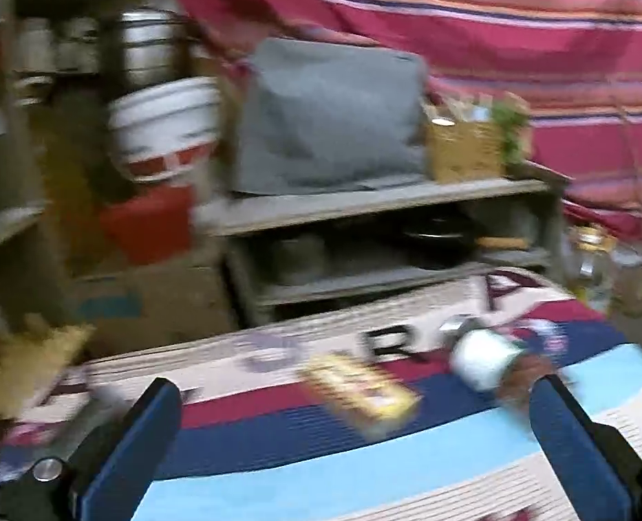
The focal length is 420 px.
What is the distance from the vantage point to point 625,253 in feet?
4.163

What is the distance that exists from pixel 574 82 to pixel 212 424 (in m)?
1.384

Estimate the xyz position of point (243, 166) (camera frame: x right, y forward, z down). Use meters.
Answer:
(-0.196, 1.048, -0.236)

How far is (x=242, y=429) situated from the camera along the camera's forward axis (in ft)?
1.291

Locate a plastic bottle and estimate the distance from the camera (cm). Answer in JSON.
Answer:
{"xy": [498, 366], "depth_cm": 33.4}

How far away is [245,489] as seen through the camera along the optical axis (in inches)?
12.60

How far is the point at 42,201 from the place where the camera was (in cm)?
72.0

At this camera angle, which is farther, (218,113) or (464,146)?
(218,113)

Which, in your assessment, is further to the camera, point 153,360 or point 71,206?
point 71,206

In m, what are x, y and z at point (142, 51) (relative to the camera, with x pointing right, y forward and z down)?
(-0.448, 0.897, -0.512)

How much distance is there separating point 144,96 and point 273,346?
0.737 m

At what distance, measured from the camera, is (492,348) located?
35.2cm

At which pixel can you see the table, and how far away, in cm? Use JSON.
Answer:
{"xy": [319, 520], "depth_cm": 28.0}

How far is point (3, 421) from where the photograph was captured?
0.563 meters

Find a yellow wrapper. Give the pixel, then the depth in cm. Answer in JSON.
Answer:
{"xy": [360, 396], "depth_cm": 37.9}

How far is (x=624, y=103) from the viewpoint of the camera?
1.118m

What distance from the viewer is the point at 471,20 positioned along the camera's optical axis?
102.7 cm

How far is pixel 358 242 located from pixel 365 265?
0.073 metres

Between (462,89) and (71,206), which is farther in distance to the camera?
(462,89)

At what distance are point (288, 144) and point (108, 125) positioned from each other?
0.500 m
